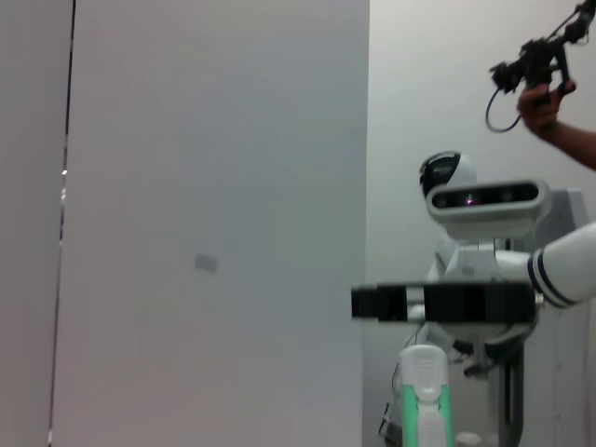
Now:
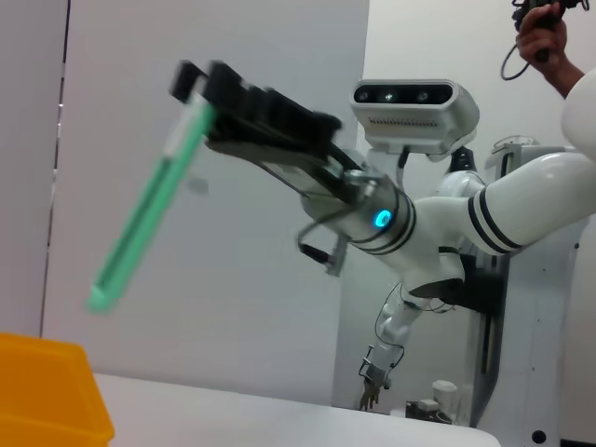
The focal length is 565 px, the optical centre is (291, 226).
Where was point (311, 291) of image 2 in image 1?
[330, 367]
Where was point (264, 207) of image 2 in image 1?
[276, 281]
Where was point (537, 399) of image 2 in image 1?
out of view
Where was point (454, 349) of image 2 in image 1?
[475, 399]
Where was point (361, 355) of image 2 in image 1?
[381, 412]
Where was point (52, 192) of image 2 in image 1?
[58, 280]
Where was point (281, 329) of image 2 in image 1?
[302, 409]
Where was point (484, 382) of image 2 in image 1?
[509, 433]
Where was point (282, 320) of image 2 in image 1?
[302, 400]
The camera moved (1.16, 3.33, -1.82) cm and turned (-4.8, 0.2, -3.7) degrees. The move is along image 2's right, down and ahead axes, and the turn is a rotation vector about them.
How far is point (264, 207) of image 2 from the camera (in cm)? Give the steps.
Match in image 1: (276, 281)
Lens distortion: small
With the camera's turn undone = (276, 281) rotated by (4.8, -0.2, 3.7) degrees = (272, 232)
Parallax in y = 232 - 207 = 25 px
Pixels from centre = 232 - 226 = 6 px
Depth = (focal length × move down - pixels from centre × move ahead) / parallax = (565 × 3.33 - 6 × (-1.82)) / 25 = (1881.45 - (-10.92)) / 25 = 1892.37 / 25 = 75.7 cm
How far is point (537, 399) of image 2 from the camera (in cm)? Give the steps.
Match in image 1: out of view, so can't triangulate
Depth ≈ 189.0 cm
